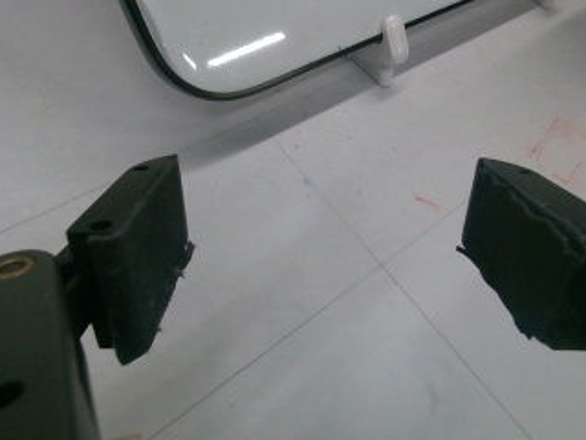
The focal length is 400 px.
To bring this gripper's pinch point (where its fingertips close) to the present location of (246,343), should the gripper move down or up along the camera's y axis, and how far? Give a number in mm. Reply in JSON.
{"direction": "down", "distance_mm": 49}

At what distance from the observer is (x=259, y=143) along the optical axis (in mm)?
188

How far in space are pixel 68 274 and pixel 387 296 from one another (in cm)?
11.8

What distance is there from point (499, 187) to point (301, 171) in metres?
0.10

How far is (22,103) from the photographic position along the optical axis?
18.2cm

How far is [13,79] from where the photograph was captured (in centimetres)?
18.7

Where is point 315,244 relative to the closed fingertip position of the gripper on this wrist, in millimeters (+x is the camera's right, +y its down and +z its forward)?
(2, 15, 58)

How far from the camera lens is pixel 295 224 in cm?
17.0

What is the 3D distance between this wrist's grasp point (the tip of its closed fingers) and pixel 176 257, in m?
0.04

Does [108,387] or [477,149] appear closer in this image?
[108,387]

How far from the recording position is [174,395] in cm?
13.2

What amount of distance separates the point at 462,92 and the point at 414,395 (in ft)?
0.56

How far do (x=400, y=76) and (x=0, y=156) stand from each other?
200 millimetres

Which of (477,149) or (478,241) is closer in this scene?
(478,241)

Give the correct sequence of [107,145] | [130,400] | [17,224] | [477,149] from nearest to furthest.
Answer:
1. [130,400]
2. [17,224]
3. [107,145]
4. [477,149]

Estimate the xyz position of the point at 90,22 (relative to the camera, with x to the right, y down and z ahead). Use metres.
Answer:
(-0.107, -0.105, 0.212)

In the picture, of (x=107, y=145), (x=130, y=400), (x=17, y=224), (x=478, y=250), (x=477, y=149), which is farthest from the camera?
(x=477, y=149)

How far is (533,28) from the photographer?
0.887 ft

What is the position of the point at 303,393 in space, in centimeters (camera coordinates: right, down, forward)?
(0.4, 6.0, 13.7)

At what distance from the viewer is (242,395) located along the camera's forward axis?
0.13m

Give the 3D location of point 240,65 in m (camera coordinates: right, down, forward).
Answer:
(-0.021, -0.063, 0.162)

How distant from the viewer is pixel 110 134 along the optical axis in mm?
179

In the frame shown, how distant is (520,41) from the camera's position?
0.26m

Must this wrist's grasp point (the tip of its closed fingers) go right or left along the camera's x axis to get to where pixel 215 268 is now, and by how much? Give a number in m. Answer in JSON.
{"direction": "left", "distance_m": 0.037}

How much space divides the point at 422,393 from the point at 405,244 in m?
0.06

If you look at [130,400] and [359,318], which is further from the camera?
[359,318]

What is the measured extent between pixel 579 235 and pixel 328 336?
0.311 ft
